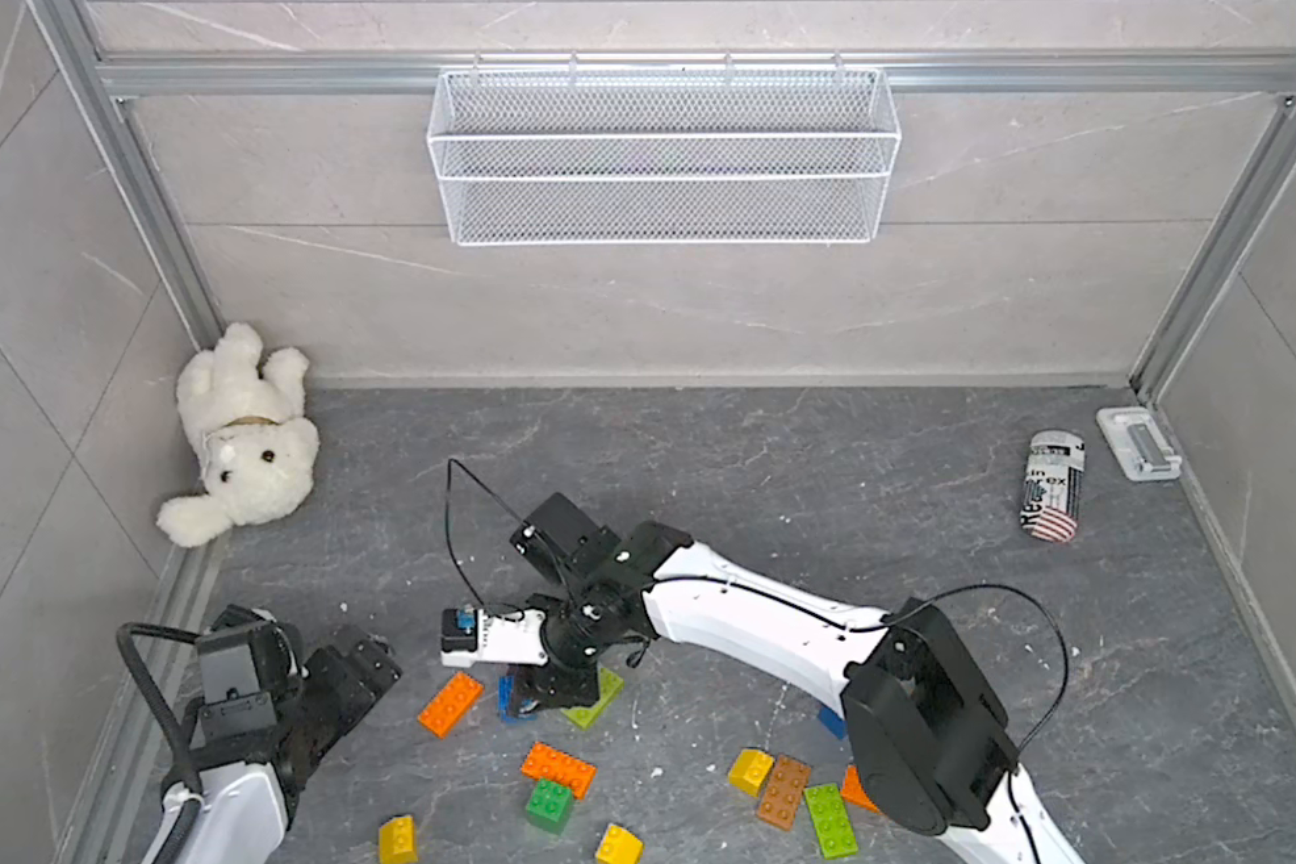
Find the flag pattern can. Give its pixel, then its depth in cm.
(1054, 458), 111.2 cm
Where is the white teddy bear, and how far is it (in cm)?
(242, 409), 109.3 cm
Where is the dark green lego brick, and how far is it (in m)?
(550, 805), 0.850 m
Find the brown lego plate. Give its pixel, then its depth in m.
(790, 780), 0.894 m
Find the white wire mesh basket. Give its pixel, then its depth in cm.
(806, 168), 95.5 cm
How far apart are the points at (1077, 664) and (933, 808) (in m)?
0.474
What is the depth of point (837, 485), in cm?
113.2
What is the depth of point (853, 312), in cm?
118.9
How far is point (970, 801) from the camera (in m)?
0.603
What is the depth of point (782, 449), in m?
1.165
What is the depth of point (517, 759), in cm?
91.2
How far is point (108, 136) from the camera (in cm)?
96.2
